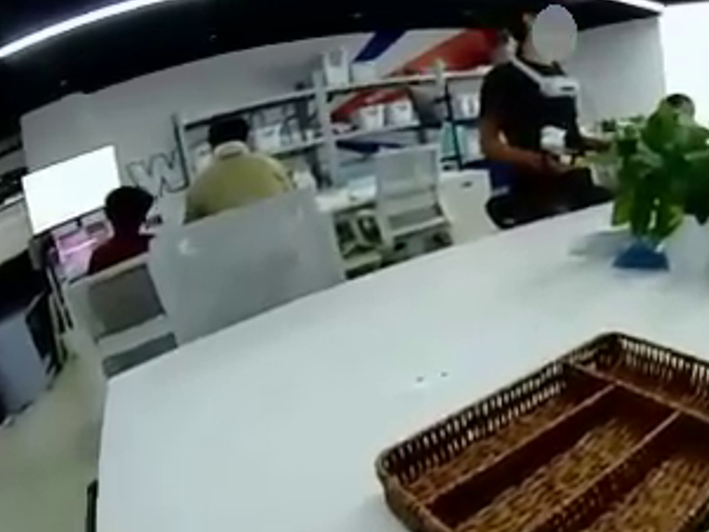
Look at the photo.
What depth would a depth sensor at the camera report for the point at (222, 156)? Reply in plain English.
The camera is separated from the point at (222, 156) by 2.35 m.
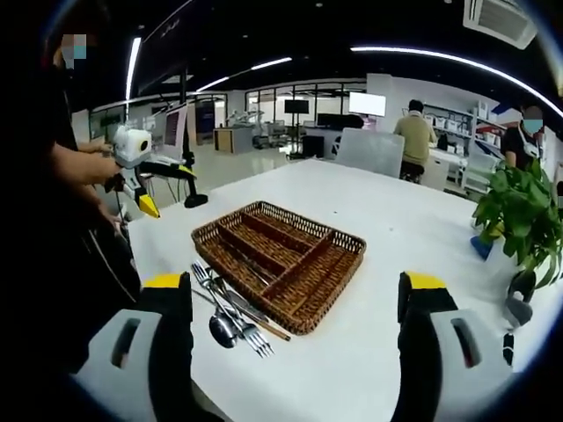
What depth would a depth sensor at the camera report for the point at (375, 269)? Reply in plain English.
The camera is separated from the point at (375, 269) by 0.37 m.
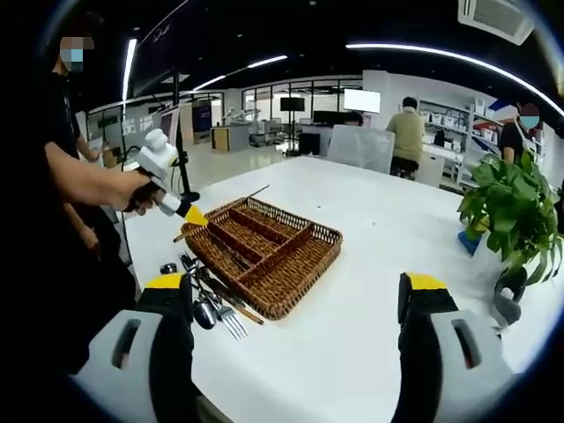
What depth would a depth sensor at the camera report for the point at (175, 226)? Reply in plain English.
The camera is separated from the point at (175, 226) by 0.52 m.
